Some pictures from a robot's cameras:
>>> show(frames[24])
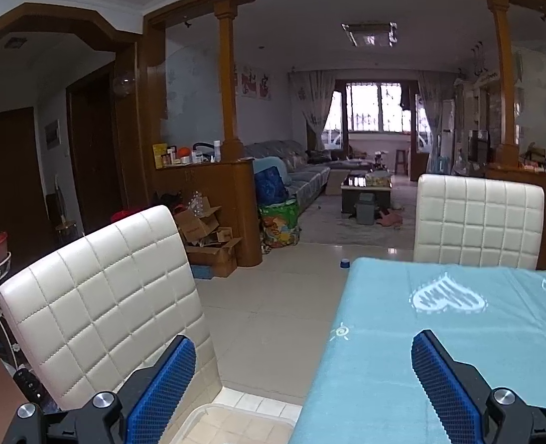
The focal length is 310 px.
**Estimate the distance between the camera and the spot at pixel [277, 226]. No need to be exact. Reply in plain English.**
It's 277 cm away.

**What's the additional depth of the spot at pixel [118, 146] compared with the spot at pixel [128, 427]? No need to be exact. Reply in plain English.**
The spot at pixel [118, 146] is 244 cm farther back.

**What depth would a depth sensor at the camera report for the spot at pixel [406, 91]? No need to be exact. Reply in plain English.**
That's 487 cm.

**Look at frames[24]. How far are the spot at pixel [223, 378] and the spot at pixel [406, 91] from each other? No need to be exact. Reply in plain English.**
Around 544 cm, point to point.

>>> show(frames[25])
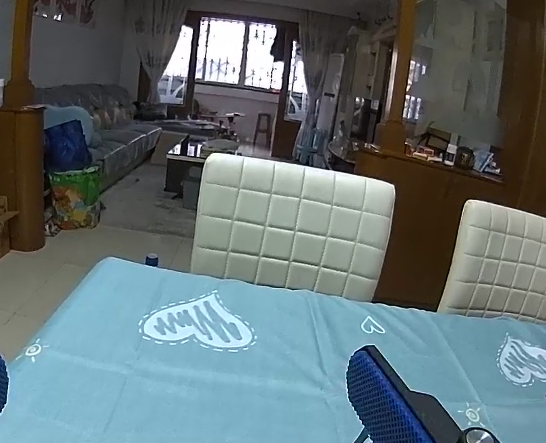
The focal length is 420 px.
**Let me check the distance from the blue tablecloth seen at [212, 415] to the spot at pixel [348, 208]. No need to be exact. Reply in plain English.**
Close to 52 cm.

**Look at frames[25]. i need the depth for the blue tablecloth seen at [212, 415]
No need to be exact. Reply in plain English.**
I'd estimate 43 cm.

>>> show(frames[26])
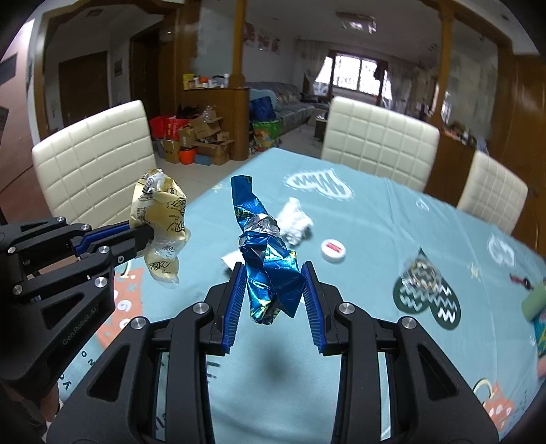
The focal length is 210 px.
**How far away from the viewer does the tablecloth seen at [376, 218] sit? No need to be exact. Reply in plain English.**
It's about 40 cm away.

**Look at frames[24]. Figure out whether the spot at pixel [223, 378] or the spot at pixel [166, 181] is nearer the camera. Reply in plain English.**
The spot at pixel [223, 378], by the look of it.

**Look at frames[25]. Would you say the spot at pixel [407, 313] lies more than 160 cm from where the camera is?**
No.

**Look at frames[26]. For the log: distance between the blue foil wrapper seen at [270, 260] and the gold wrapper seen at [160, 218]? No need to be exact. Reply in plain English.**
About 9 cm.

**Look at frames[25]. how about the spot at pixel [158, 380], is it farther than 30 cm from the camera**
Yes.

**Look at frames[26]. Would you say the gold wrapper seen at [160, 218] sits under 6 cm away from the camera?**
No.

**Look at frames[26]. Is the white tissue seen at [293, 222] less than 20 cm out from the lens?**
No.

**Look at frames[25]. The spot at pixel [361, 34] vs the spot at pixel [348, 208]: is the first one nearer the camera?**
No.

